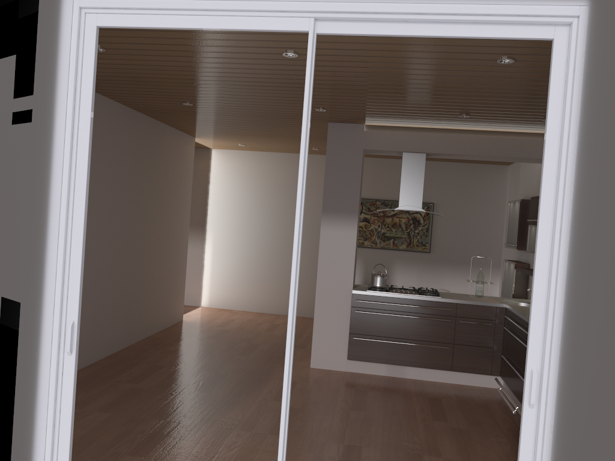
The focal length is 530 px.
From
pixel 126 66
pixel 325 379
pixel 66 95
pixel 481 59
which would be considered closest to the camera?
pixel 66 95

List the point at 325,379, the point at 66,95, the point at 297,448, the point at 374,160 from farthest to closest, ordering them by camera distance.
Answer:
the point at 374,160, the point at 325,379, the point at 297,448, the point at 66,95

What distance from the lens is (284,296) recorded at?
890 centimetres

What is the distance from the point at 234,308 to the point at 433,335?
14.0ft

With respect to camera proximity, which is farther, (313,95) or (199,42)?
(313,95)

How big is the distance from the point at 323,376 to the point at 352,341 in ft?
1.59

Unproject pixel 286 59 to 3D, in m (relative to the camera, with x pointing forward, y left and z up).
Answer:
(3.59, 0.14, 1.16)

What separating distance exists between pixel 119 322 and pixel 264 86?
127 inches

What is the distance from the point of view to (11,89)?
2.57 metres

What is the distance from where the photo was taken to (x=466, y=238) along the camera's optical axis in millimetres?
8464

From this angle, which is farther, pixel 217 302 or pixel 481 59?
pixel 217 302

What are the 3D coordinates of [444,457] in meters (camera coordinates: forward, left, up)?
(3.83, -0.99, -1.63)

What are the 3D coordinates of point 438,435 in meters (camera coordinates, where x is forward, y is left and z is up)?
(4.22, -1.04, -1.62)

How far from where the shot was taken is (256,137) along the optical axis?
7360 mm

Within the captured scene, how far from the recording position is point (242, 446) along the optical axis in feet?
12.3

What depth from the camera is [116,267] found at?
5791 millimetres

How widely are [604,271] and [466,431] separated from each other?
103 inches

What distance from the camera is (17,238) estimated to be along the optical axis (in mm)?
2577

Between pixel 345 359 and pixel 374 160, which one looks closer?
pixel 345 359

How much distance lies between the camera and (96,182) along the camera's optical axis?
5267mm

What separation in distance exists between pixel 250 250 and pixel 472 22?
698 cm

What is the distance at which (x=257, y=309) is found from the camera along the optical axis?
897cm

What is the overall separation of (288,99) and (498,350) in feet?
10.9
